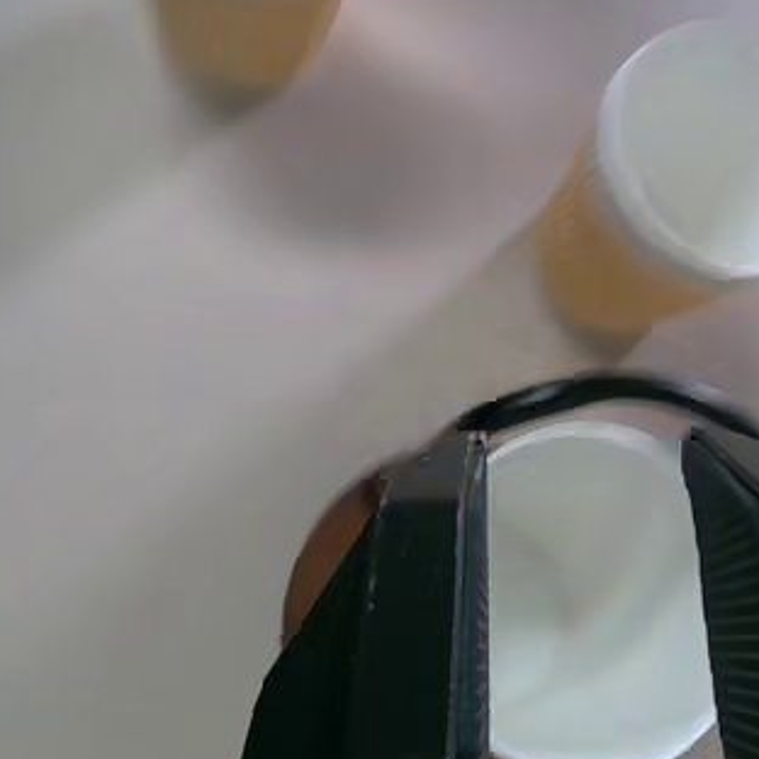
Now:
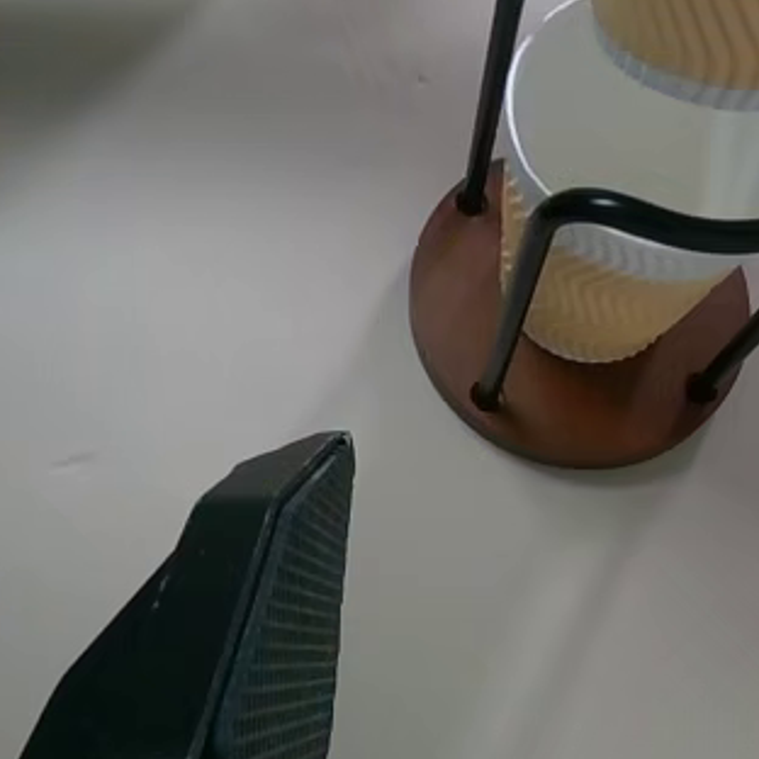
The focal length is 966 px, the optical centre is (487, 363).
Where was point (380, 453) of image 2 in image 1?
[212, 747]
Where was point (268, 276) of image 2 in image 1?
[139, 517]
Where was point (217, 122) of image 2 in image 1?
[125, 320]
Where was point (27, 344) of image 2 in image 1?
out of view
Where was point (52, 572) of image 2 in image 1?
out of view
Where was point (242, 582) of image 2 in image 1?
on the gripper
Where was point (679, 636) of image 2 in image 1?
out of view
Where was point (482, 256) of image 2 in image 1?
hidden
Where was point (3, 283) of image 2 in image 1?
out of view
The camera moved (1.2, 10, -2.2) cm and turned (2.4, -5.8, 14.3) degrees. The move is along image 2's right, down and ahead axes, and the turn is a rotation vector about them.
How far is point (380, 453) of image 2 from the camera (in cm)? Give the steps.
Same point in image 1: (212, 747)
Lens distortion: small
Without the rotation = (212, 747) rotated by (-2.4, 5.8, -14.3) degrees = (417, 831)
Parallax in y = 831 - 453 = 378 px
Pixels from centre = 831 - 363 = 468 px
Depth = (focal length * move down - pixels from centre * move ahead) / parallax = (966 * 10 - 468 * (-2.2)) / 378 = (9660 - (-1029.6)) / 378 = 10689.6 / 378 = 28.3 cm
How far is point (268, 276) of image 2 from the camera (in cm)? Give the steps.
Same point in image 1: (139, 517)
Lens distortion: small
Without the rotation = (139, 517) rotated by (-2.4, 5.8, -14.3) degrees = (295, 621)
Parallax in y = 621 - 276 = 345 px
Pixels from centre = 621 - 363 = 258 px
Depth = (focal length * move down - pixels from centre * move ahead) / parallax = (966 * 10 - 258 * (-2.2)) / 345 = (9660 - (-567.6)) / 345 = 10227.6 / 345 = 29.6 cm
